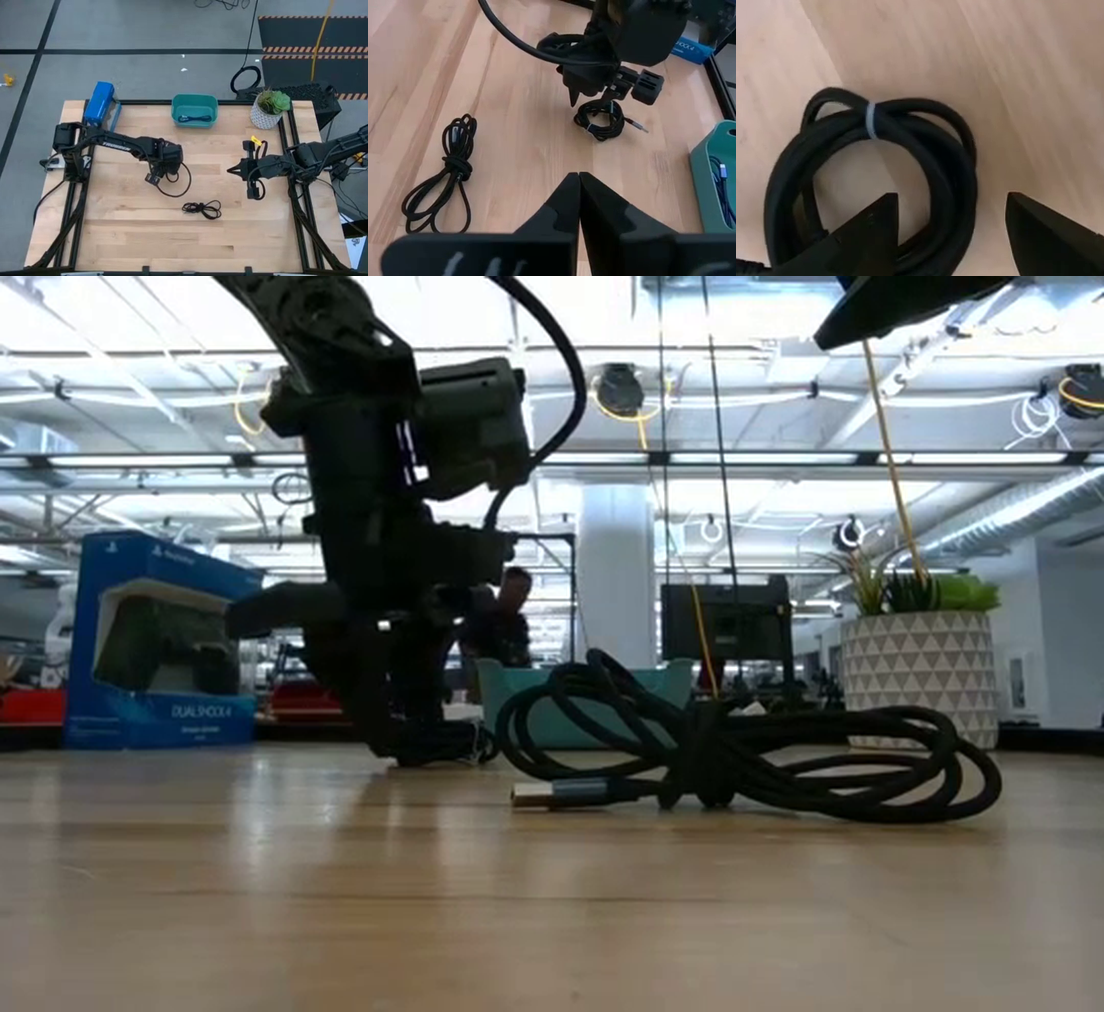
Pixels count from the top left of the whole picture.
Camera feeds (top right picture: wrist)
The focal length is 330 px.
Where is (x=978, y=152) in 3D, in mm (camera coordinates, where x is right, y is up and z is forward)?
(20, -5, 109)

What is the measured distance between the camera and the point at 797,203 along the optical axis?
0.120m

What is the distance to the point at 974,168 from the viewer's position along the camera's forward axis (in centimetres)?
10.5

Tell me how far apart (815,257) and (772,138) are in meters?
0.076

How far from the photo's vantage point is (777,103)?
0.404 ft

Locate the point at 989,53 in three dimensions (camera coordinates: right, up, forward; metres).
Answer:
(0.022, 0.026, 0.104)

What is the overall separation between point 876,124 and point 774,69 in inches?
1.94

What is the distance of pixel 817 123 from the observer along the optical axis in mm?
110

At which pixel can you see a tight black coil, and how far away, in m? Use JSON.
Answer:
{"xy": [902, 122], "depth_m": 0.102}

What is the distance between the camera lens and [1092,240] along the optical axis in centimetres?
7.0

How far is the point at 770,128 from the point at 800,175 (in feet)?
0.084

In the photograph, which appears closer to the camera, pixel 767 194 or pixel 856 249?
pixel 856 249

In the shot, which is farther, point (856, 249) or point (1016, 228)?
point (1016, 228)

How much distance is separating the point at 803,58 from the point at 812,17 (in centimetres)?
1.4

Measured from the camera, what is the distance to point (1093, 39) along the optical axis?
97mm

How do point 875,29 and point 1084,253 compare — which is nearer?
point 1084,253

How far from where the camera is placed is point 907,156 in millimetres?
115

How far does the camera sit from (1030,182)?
10.7cm
